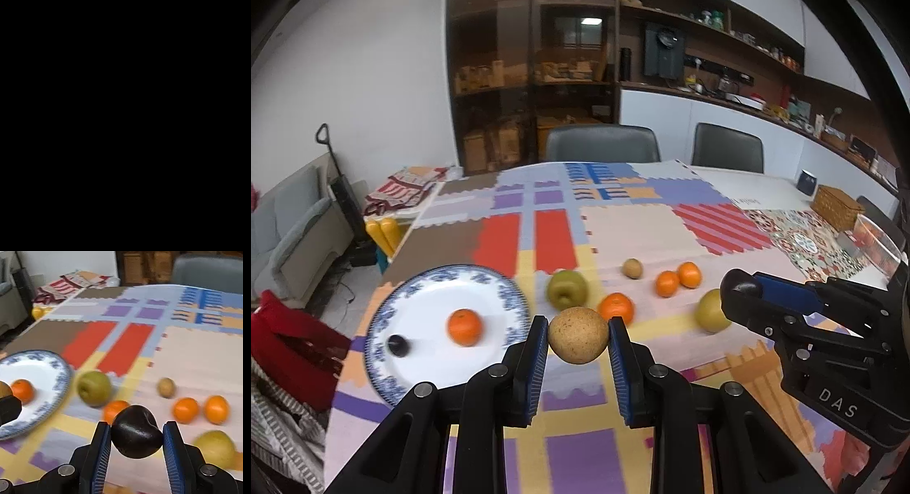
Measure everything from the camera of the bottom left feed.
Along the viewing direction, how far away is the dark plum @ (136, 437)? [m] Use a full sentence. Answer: The dark plum @ (136, 437) appears at a camera distance of 0.11 metres.
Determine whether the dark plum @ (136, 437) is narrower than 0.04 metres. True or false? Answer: True.
